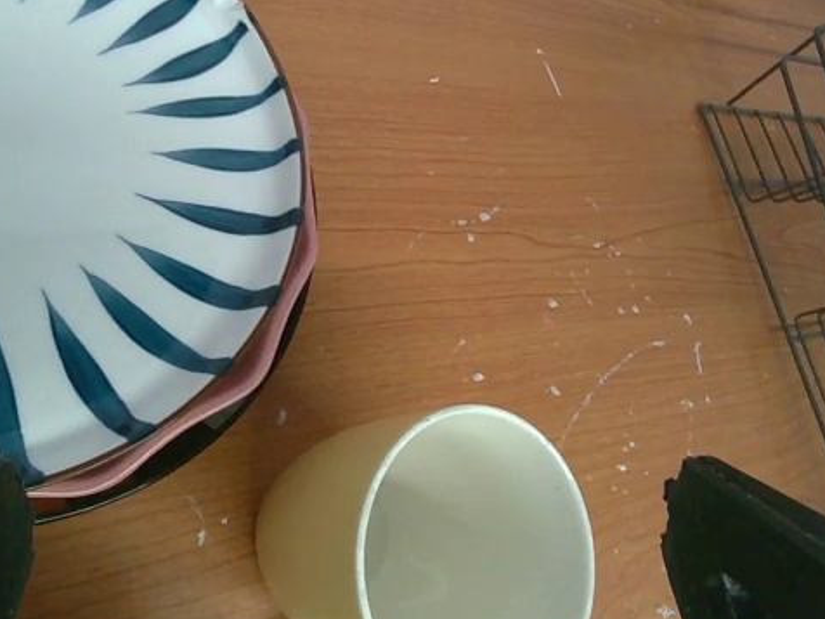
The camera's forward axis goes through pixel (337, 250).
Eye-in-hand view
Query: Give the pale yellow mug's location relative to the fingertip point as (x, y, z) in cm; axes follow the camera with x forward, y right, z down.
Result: [16.3, 3.2, 7.5]
